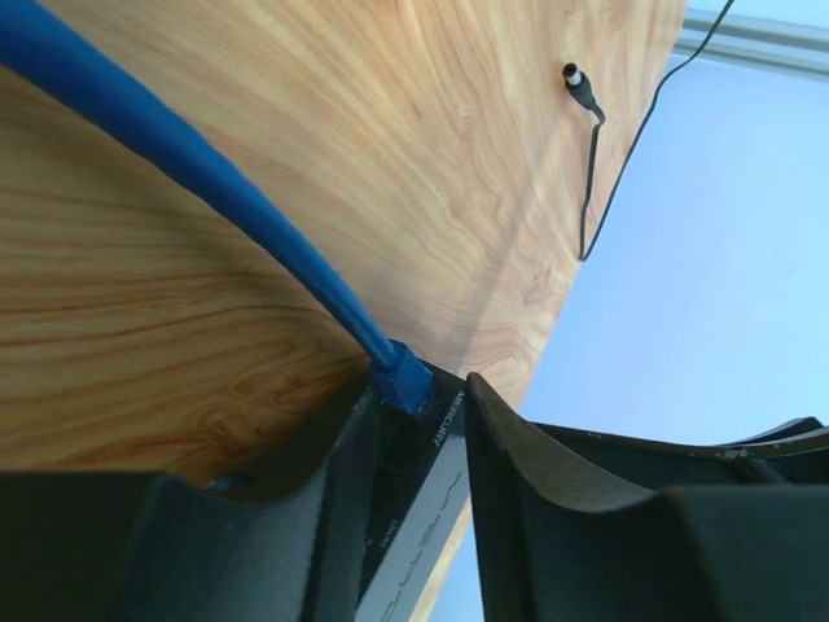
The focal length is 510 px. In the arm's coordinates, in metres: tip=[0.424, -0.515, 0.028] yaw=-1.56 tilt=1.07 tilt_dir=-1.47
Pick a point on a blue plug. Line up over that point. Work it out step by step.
Blue plug: pixel (404, 376)
Spot straight below the gripper: (419, 384)
Error right in the image ≈ -0.010 m
Error up in the image ≈ 0.015 m
Image right, in the arm's axes = (cos(yaw), sin(yaw)) = (cos(-1.56), sin(-1.56)) = (0.011, -1.000)
Image up, in the arm's axes = (-sin(yaw), cos(yaw)) = (1.000, 0.011)
Move = error right × image right + error up × image up = -0.010 × (0.011, -1.000) + 0.015 × (1.000, 0.011) = (0.015, 0.010) m
New position = tip + move = (0.424, -0.515) + (0.015, 0.010) = (0.439, -0.505) m
Distance to move = √(0.015² + 0.010²) = 0.018 m
Already lined up (within 0.02 m)? 0.018 < 0.02, so yes
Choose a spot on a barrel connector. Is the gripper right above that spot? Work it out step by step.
Barrel connector: pixel (579, 88)
Spot straight below the gripper: (419, 384)
Error right in the image ≈ 0.135 m
Error up in the image ≈ 0.042 m
Image right, in the arm's axes = (cos(yaw), sin(yaw)) = (cos(-1.56), sin(-1.56)) = (0.011, -1.000)
Image up, in the arm's axes = (-sin(yaw), cos(yaw)) = (1.000, 0.011)
Move = error right × image right + error up × image up = 0.135 × (0.011, -1.000) + 0.042 × (1.000, 0.011) = (0.043, -0.135) m
New position = tip + move = (0.424, -0.515) + (0.043, -0.135) = (0.467, -0.650) m
Distance to move = √(0.043² + (-0.135)²) = 0.142 m
Lined up (within 0.02 m)? 0.142 ≥ 0.02, so no
